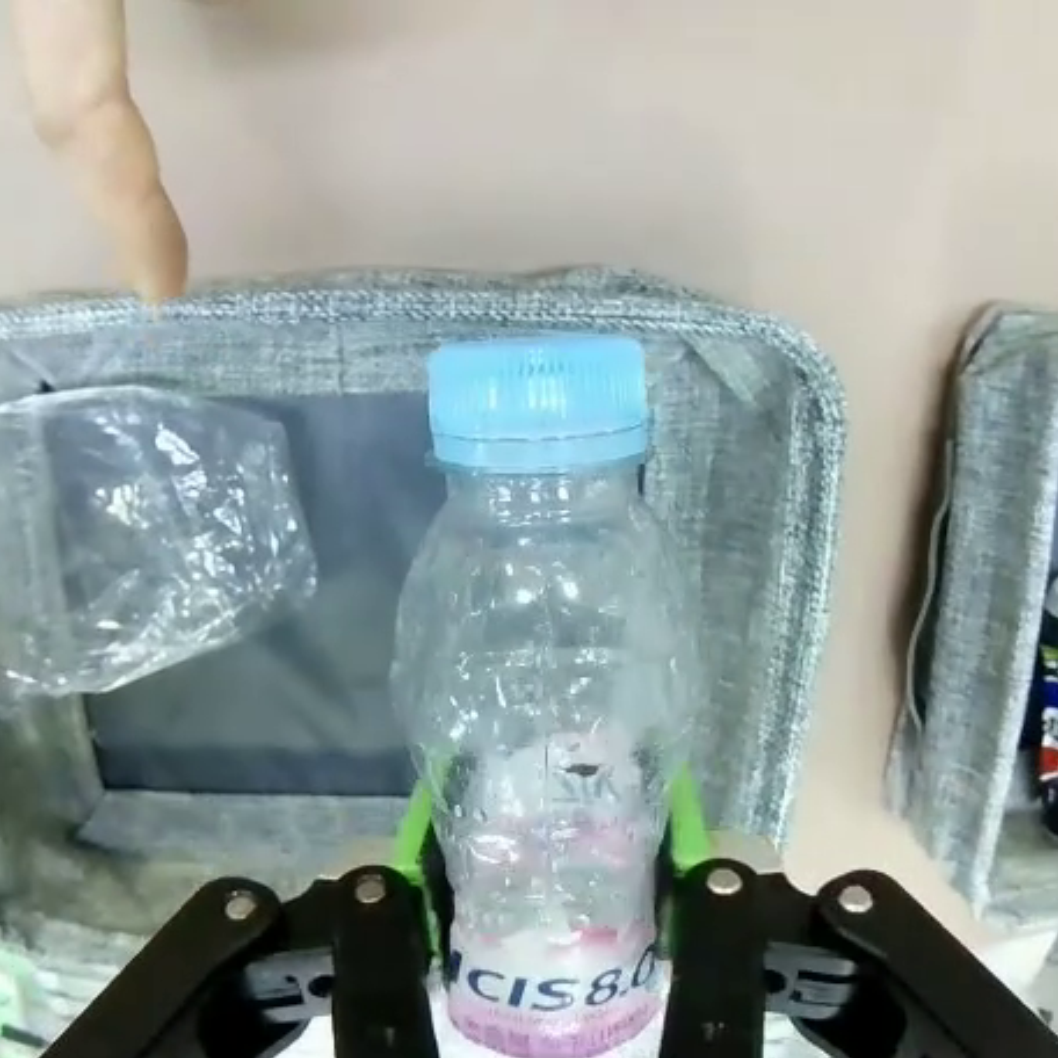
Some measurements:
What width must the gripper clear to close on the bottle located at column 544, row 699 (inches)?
1.6
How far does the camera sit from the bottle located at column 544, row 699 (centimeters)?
10.5
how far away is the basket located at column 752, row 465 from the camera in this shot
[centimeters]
24.8
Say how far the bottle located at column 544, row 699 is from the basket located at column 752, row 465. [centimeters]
16.7
